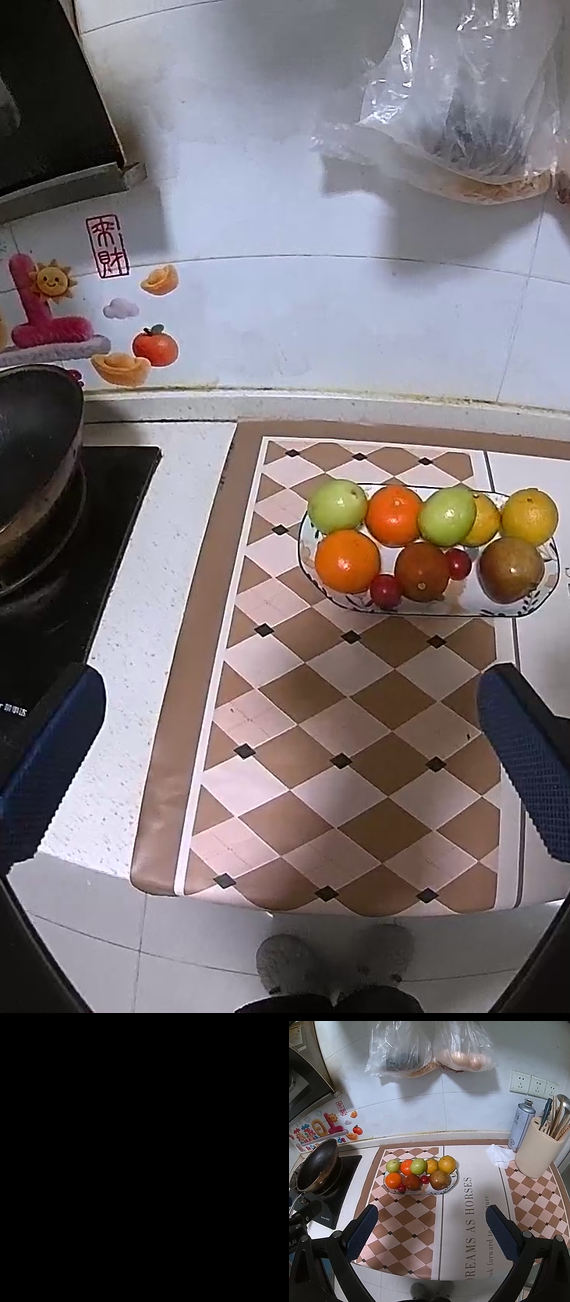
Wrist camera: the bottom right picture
The depth of the plate located at (455, 1180) is 45.4 cm.
Measured from the camera, the spot at pixel (503, 1197) is 40.6 cm away.
From the lens, the spot at pixel (360, 1130) is about 61.4 cm away.
The distance between the lens and the spot at pixel (447, 1168) is 44.8 cm.
Judging by eye, the spot at pixel (418, 1096) is 47.5 cm from the camera.
The range from the camera to the spot at pixel (335, 1138) is 65.7 cm.
The camera sees the spot at pixel (500, 1068) at a depth of 34.2 cm.
